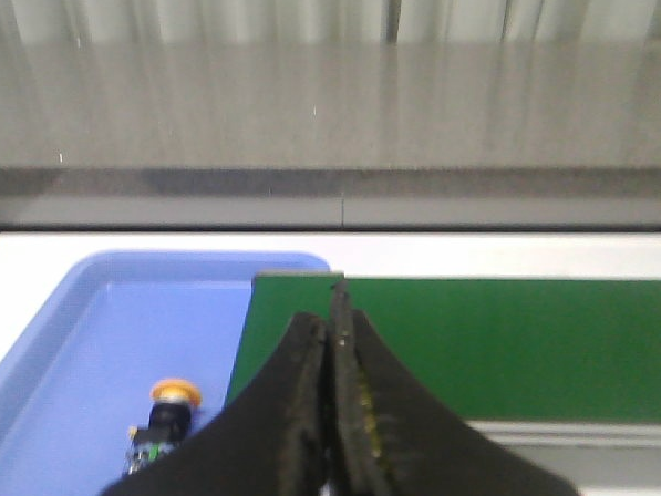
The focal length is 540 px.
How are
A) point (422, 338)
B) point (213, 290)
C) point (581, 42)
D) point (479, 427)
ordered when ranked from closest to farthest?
point (479, 427)
point (422, 338)
point (213, 290)
point (581, 42)

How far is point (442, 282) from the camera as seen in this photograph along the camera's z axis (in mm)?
463

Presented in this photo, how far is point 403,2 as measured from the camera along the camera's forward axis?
1059 millimetres

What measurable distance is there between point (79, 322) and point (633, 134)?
643 millimetres

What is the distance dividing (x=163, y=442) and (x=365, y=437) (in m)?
0.353

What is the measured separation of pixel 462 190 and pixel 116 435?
413 mm

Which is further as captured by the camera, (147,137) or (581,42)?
(581,42)

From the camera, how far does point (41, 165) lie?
607mm

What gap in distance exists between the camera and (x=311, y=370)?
94 millimetres

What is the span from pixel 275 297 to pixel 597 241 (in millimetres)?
389

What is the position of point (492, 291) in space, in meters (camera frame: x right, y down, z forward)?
(0.133, 0.036, 0.452)

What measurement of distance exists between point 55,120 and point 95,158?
157mm

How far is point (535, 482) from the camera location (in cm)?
6.1

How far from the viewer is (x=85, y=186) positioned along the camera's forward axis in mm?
618

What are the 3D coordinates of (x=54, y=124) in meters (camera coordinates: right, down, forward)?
(-0.361, -0.162, 0.708)

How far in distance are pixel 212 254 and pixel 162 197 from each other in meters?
0.115

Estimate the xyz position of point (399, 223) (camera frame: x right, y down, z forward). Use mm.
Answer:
(81, -29, 637)

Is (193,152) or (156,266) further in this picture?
(193,152)

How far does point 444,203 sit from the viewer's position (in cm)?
61.6

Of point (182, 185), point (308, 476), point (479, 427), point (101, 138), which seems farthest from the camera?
point (101, 138)

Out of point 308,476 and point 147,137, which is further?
point 147,137

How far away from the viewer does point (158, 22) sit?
1.080 meters

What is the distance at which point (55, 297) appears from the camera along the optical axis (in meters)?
0.513
